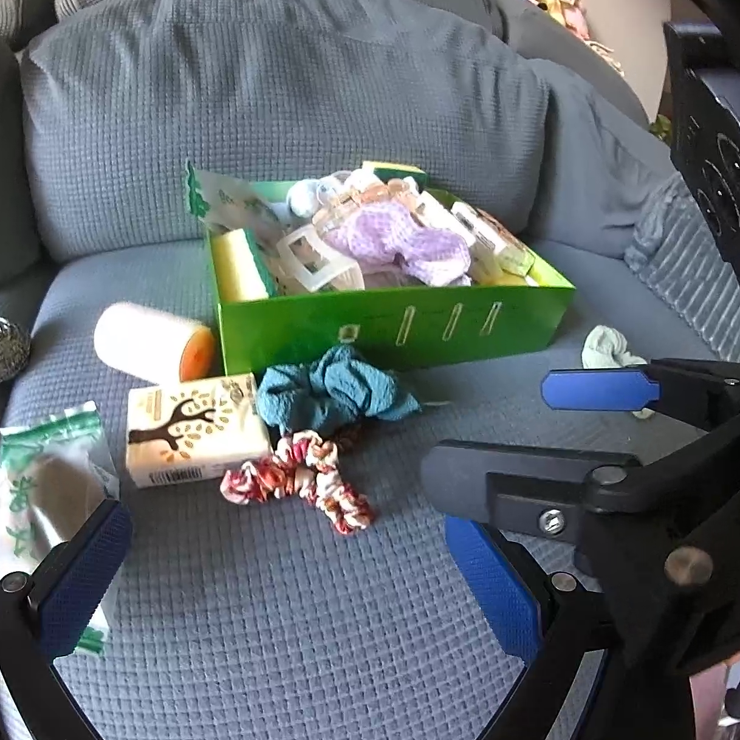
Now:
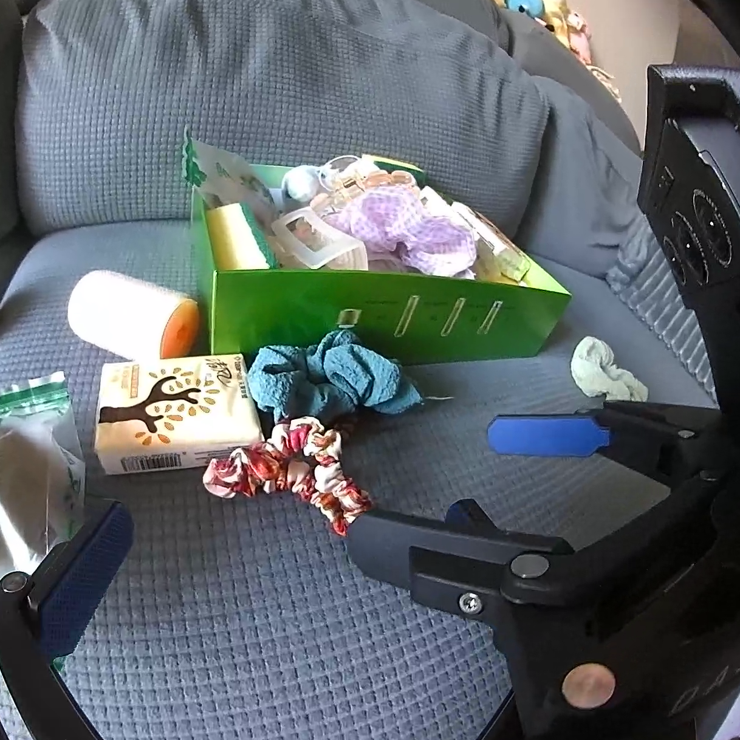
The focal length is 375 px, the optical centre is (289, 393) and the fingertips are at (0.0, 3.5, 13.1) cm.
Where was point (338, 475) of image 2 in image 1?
[336, 481]
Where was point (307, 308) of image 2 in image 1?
[309, 327]
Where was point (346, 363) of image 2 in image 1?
[344, 378]
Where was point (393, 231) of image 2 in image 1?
[389, 243]
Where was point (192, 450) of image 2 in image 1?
[210, 463]
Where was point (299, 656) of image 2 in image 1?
[304, 641]
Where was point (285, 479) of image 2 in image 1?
[293, 485]
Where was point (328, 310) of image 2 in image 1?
[330, 326]
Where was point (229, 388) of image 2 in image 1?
[241, 407]
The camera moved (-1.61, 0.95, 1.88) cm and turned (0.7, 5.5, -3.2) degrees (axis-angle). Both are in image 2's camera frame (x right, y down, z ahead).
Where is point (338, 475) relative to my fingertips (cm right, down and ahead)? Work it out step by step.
Same point in image 1: (336, 481)
Lens distortion: small
With the camera's turn undone = (336, 481) rotated by (-0.7, -5.5, 3.2) degrees = (295, 487)
Shift in x = 295 - 338 = -43 px
Pixels from centre = 295 - 289 = 6 px
Depth = (focal length × move right - pixels from centre × move ahead) / shift = (375 × (-1.61) - 6 × 1.88) / (-43) = (-603.75 - 11.28) / (-43) = -615.03 / (-43) = 14.3 cm
Right of the camera = (x - centre x) × depth / focal length = (338 - 289) × 14.3 / 375 = 1.9 cm
Down from the camera = (y - centre y) × depth / focal length = (475 - 393) × 14.3 / 375 = 3.1 cm
From the fingertips = (right, down, depth) - fingertips = (1.9, 3.1, 14.3) - (0.0, 3.5, 13.1) = (1.9, -0.4, 1.2) cm
Between the fingers? maybe
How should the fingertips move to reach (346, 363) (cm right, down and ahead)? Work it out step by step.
Same point in image 1: (344, 378)
Lens distortion: small
With the camera's turn undone = (344, 378) rotated by (-0.7, -5.5, 3.2) degrees = (308, 385)
Shift in x = 308 - 346 = -38 px
Pixels from centre = 308 - 289 = 19 px
Depth = (focal length × move right - pixels from centre × move ahead) / shift = (375 × (-1.61) - 19 × 1.88) / (-38) = (-603.75 - 35.72) / (-38) = -639.47 / (-38) = 16.8 cm
Right of the camera = (x - centre x) × depth / focal length = (346 - 289) × 16.8 / 375 = 2.6 cm
Down from the camera = (y - centre y) × depth / focal length = (363 - 393) × 16.8 / 375 = -1.3 cm
From the fingertips = (right, down, depth) - fingertips = (2.6, -1.3, 16.8) - (0.0, 3.5, 13.1) = (2.6, -4.8, 3.7) cm
Between the fingers? no
